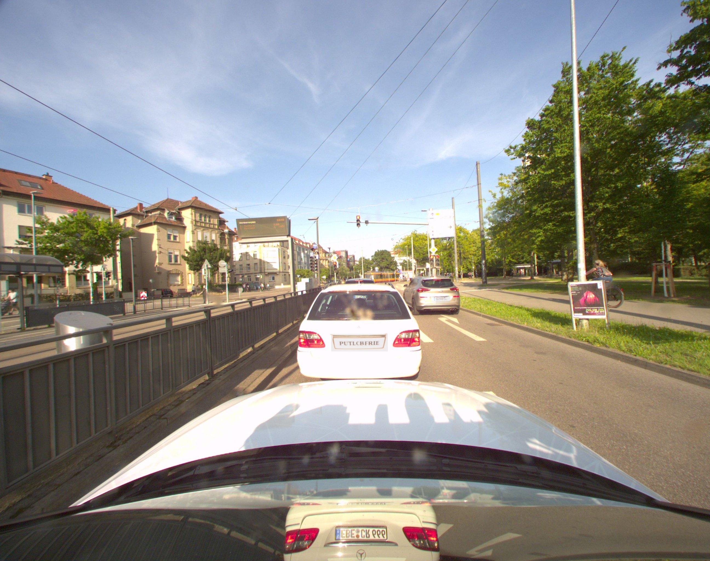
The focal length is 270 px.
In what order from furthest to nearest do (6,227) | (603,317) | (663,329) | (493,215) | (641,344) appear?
(6,227) → (493,215) → (603,317) → (663,329) → (641,344)

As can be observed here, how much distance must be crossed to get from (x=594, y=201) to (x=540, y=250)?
14.4 feet

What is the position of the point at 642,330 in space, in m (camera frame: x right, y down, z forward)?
(6.15, 1.11, 5.79)

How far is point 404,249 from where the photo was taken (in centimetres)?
6829

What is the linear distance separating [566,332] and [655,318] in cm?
269

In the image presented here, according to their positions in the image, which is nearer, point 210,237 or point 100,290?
point 100,290

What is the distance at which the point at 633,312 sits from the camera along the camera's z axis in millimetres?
7994

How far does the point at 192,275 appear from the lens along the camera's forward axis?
1852 inches

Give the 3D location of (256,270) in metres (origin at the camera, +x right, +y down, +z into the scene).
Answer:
(-29.30, -2.30, 75.27)

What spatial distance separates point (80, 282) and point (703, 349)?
5112 centimetres

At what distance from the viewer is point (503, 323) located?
28.6 feet

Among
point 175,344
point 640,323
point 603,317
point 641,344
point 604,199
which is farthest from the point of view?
point 604,199

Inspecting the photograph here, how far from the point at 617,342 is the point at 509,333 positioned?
7.31 ft

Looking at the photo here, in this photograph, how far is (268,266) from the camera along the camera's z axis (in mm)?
74508

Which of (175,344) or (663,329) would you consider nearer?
(175,344)

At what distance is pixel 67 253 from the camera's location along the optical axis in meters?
27.5

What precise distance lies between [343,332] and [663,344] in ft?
19.6

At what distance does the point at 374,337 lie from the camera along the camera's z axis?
11.7 ft

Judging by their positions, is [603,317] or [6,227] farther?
[6,227]

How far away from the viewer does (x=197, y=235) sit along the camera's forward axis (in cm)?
4815

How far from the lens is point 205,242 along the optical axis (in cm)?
4143

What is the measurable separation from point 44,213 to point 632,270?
283 feet

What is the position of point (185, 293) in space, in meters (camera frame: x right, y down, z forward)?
(-27.39, 2.19, 41.66)
